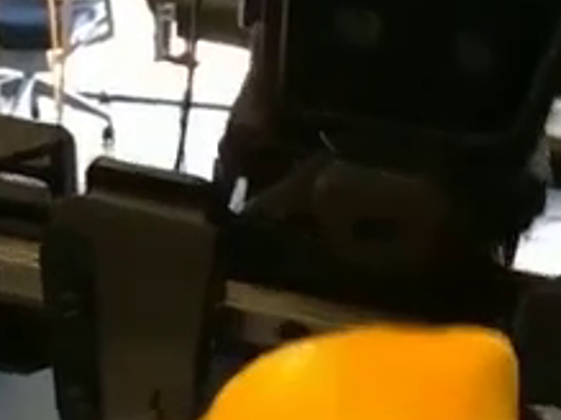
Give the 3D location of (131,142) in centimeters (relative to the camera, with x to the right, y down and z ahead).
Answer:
(-50.5, -22.4, 285.5)

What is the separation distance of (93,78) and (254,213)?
2.944 m

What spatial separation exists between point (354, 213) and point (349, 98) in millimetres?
19

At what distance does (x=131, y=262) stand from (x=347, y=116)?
4.3cm

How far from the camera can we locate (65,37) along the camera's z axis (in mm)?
2535

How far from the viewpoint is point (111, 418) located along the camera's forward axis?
14.2 centimetres

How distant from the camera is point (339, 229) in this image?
0.144m

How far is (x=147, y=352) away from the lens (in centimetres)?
13.6

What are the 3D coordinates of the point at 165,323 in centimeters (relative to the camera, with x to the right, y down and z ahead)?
(-1.9, 1.9, 13.3)

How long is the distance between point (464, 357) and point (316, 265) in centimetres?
5.7

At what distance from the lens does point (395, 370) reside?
90 mm

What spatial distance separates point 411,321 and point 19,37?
2.404 metres

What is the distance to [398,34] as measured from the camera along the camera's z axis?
0.132 m

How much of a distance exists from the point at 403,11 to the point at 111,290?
0.205ft

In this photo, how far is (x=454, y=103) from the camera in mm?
138

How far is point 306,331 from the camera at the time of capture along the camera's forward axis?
0.146 m

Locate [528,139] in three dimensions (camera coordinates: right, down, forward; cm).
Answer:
(4.1, -1.1, 14.1)

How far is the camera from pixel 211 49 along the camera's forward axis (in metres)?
0.963
